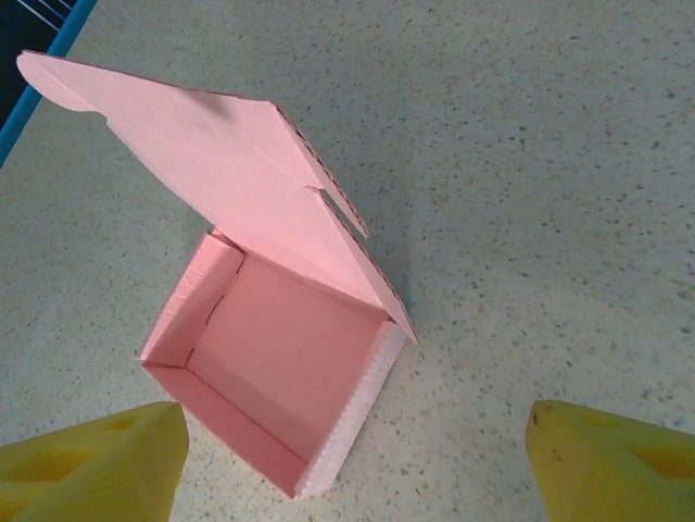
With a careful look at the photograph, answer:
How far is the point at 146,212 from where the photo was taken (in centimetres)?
39.7

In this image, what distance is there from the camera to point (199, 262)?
0.296m

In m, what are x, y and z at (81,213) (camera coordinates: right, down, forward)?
(-0.279, -0.054, 0.439)

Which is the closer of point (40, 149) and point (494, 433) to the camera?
point (494, 433)

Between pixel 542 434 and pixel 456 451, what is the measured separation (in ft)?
0.519

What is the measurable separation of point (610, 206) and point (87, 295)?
428 mm

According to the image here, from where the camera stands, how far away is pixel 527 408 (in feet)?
0.727

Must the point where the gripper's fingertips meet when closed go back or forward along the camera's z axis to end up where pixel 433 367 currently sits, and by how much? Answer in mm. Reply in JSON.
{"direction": "forward", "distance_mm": 155}

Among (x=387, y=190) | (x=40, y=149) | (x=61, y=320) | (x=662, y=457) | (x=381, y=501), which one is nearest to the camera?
(x=662, y=457)

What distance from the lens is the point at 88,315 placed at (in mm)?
387

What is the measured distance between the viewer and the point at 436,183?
0.926 feet

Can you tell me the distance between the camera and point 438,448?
0.233 meters

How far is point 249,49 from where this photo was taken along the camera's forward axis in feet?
1.328

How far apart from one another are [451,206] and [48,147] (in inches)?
19.72

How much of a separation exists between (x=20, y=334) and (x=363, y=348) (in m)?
0.373

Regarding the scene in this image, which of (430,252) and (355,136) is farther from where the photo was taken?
(355,136)

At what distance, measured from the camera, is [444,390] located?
0.241 meters

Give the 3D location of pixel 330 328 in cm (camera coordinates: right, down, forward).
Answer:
(-1.2, 4.2, 28.0)

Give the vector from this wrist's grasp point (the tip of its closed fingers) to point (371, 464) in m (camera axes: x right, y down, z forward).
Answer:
(0.012, 0.081, 0.153)

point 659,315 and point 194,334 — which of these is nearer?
point 659,315

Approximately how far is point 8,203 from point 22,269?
112 mm

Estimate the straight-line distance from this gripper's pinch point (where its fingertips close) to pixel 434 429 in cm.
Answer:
16.2

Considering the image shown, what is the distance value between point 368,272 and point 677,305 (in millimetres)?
156

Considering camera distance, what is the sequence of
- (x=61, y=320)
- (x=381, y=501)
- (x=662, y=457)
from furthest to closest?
(x=61, y=320), (x=381, y=501), (x=662, y=457)

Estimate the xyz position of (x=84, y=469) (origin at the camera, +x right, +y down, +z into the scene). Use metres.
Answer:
(-0.040, 0.031, 0.064)

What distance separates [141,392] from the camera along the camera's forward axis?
1.094ft

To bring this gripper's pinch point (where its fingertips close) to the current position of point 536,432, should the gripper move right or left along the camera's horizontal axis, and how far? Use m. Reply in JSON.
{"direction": "right", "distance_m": 0.038}
